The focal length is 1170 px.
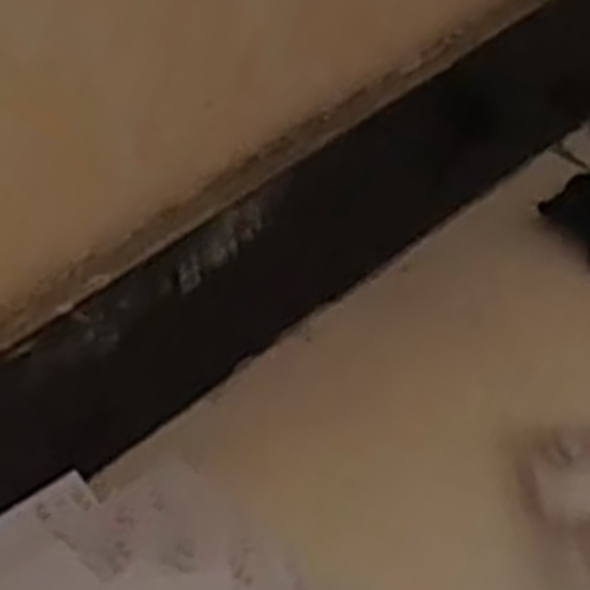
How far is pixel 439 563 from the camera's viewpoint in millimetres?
619

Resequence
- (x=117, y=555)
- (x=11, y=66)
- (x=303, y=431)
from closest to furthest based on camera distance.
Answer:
(x=11, y=66) → (x=117, y=555) → (x=303, y=431)

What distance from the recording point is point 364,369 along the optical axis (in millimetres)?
748

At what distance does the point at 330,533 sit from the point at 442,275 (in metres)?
0.218

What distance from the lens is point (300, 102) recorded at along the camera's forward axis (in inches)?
27.21

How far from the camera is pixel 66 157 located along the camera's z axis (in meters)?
0.585

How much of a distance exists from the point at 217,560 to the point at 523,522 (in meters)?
0.168

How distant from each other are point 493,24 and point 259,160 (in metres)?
0.200

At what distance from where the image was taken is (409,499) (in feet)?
2.137

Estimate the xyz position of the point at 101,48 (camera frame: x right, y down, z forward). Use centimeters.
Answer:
(-9.0, -11.4, 57.6)

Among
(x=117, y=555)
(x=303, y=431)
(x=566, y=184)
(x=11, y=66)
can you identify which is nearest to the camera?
(x=11, y=66)

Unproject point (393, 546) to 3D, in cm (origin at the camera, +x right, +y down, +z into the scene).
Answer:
(5.4, 13.8, 63.1)

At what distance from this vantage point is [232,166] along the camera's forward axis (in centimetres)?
67.8

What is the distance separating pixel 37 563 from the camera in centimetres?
62.6

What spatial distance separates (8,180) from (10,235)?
0.028 metres

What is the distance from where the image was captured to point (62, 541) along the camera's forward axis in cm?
63.6

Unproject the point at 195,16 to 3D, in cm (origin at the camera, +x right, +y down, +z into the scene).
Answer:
(-4.9, -13.6, 61.0)

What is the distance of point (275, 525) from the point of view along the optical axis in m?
0.647

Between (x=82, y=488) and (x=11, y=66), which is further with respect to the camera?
(x=82, y=488)

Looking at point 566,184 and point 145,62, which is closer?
point 145,62

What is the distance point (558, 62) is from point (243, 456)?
44.9cm

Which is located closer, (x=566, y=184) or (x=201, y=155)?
(x=201, y=155)

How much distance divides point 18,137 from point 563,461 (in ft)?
1.112
